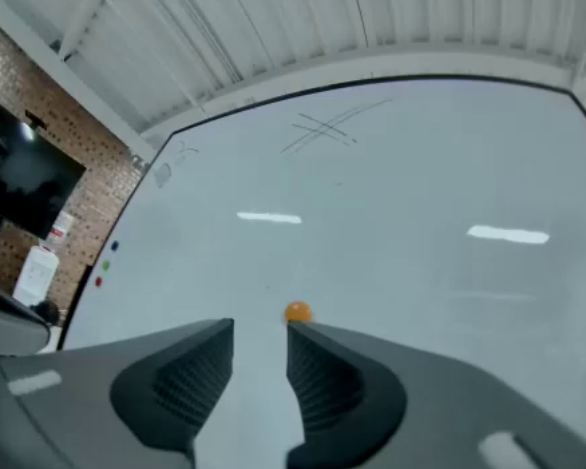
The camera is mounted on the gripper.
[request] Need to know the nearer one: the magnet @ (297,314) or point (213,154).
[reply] The magnet @ (297,314)
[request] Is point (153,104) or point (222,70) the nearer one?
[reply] Point (222,70)
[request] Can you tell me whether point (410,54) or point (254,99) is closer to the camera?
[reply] Point (410,54)
